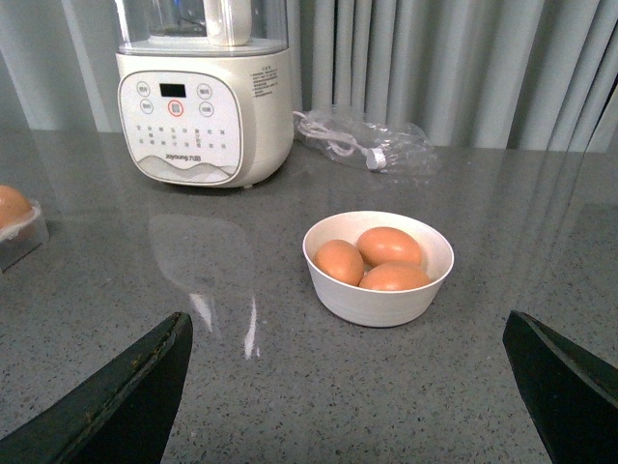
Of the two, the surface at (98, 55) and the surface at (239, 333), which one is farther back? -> The surface at (98, 55).
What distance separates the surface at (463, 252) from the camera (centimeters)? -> 38.8 cm.
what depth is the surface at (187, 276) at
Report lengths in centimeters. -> 35.0 cm.
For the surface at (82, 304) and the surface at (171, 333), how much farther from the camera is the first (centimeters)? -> 22.8 cm.
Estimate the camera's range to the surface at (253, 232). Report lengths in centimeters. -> 42.0 cm.
